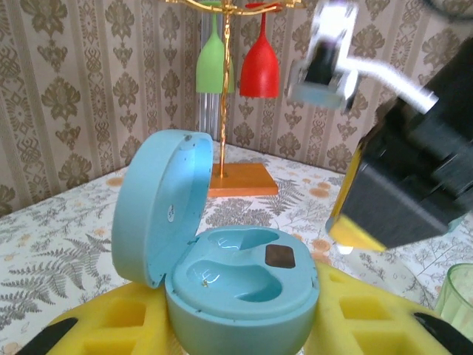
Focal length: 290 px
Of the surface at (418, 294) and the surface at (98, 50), the surface at (98, 50) is higher.
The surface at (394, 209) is 19.6 cm above the table.
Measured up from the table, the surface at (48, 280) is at 0.0 cm.
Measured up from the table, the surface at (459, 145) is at 24.0 cm.
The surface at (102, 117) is 11.3 cm above the table.
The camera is 27.3 cm above the table.
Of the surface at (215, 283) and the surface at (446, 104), the surface at (446, 104) is higher.
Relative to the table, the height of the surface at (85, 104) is 14.3 cm.
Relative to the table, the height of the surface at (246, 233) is 21.0 cm.
